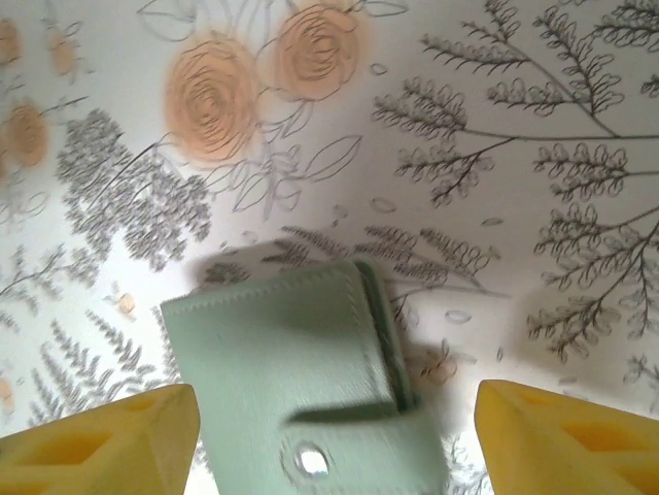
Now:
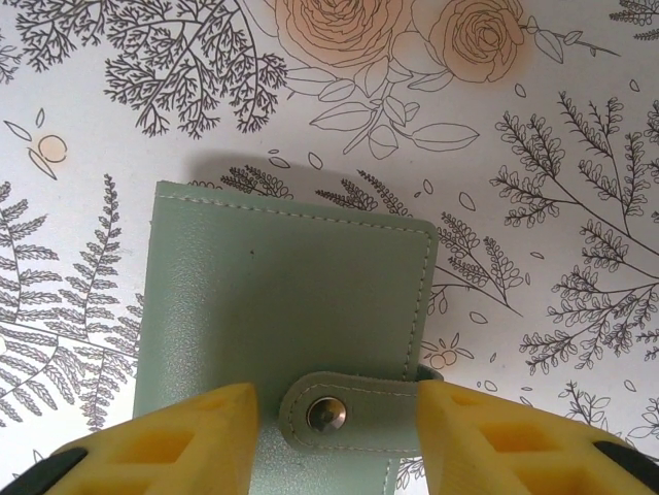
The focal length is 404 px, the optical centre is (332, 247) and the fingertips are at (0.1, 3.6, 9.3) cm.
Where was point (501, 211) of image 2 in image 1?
[424, 196]
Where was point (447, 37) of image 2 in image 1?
[291, 74]
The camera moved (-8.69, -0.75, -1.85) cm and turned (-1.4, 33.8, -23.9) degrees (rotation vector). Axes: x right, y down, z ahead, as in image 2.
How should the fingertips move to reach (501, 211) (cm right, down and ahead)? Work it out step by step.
Same point in image 1: (424, 196)
Lens distortion: small
With the camera's turn undone = (424, 196) rotated by (1.4, -33.8, 23.9) degrees = (201, 176)
Parallax in x = 201 - 501 = -300 px
Pixels from centre = 201 - 332 = -131 px
Depth = (focal length · move right - pixels from centre · move ahead) / parallax = (404 · (-8.69) - (-131) · (-1.85)) / (-300) = (-3510.76 - 242.35) / (-300) = -3753.11 / (-300) = 12.5 cm
Right of the camera = (x - centre x) · depth / focal length = (501 - 332) · 12.5 / 404 = 5.2 cm
Down from the camera = (y - centre y) · depth / focal length = (211 - 247) · 12.5 / 404 = -1.1 cm
Offset = (right, down, depth) - fingertips = (5.2, -1.1, 12.5) - (0.1, 3.6, 9.3) = (5.1, -4.7, 3.2) cm
Between the fingers? no
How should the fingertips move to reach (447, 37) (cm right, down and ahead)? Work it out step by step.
Same point in image 1: (291, 74)
Lens distortion: small
With the camera's turn undone = (291, 74) rotated by (1.4, -33.8, 23.9) degrees = (113, -35)
Parallax in x = 113 - 447 = -334 px
Pixels from centre = 113 - 332 = -219 px
Depth = (focal length · move right - pixels from centre · move ahead) / parallax = (404 · (-8.69) - (-219) · (-1.85)) / (-334) = (-3510.76 - 405.15) / (-334) = -3915.91 / (-334) = 11.7 cm
Right of the camera = (x - centre x) · depth / focal length = (447 - 332) · 11.7 / 404 = 3.3 cm
Down from the camera = (y - centre y) · depth / focal length = (37 - 247) · 11.7 / 404 = -6.1 cm
Offset = (right, down, depth) - fingertips = (3.3, -6.1, 11.7) - (0.1, 3.6, 9.3) = (3.2, -9.7, 2.4) cm
Between the fingers? no
